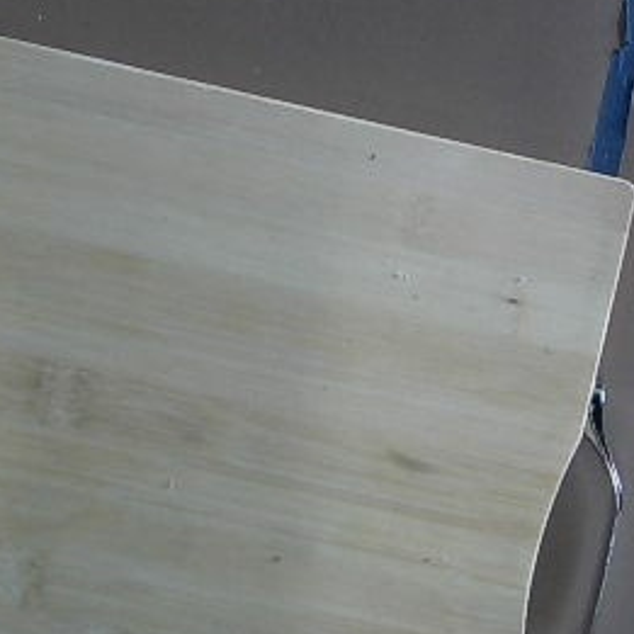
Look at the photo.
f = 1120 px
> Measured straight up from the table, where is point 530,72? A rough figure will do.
Approximately 0cm
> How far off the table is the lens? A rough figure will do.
Approximately 36cm
